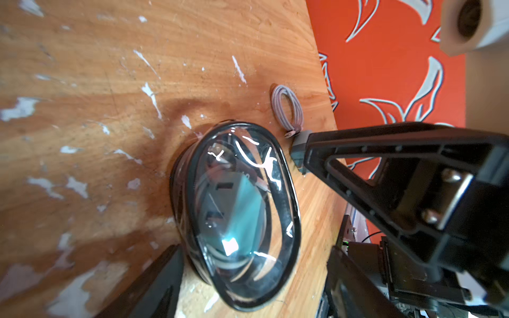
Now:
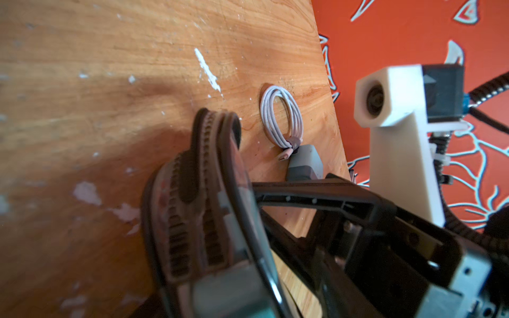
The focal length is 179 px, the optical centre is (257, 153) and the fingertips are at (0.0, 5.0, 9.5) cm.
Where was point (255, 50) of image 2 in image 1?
[267, 60]
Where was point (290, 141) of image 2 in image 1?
[294, 125]
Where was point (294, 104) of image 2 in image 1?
[296, 101]
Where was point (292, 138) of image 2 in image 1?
[294, 124]
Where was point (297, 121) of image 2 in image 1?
[299, 113]
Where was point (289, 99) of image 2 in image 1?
[293, 96]
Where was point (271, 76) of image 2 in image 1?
[279, 79]
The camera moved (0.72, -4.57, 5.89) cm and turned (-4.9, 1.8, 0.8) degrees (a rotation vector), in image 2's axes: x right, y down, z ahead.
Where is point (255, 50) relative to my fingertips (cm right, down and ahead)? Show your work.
Same point in image 1: (267, 60)
Lens distortion: small, but non-square pixels can throw off triangulation
Depth by eye ≈ 17.2 cm
Right of the camera ≈ -0.2 cm
Down from the camera ≈ -9.3 cm
Offset = (right, down, depth) - fingertips = (-0.2, -9.3, 17.2) - (0.0, 5.0, 9.5) = (-0.2, -14.3, 7.7) cm
Is that point where the fingertips would close? no
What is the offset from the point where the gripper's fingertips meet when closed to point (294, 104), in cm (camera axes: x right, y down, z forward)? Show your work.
Same point in image 1: (296, 101)
Lens distortion: small
With the camera's turn undone = (296, 101) rotated by (4.9, -1.8, -0.8) degrees = (290, 84)
Shift in y = 84 - 104 = -20 px
Pixels from centre = 84 - 153 = -69 px
Depth = (focal length · move down - pixels from centre · move ahead) / shift = (179 · (-4.57) - (-69) · 5.89) / (-20) = (-818.03 - (-406.41)) / (-20) = -411.62 / (-20) = 20.6 cm
Right of the camera ≈ 4.3 cm
Down from the camera ≈ -5.3 cm
Offset = (right, down, depth) - fingertips = (4.3, -5.3, 20.6) - (0.0, 5.0, 9.5) = (4.3, -10.3, 11.1) cm
Is that point where the fingertips would close? no
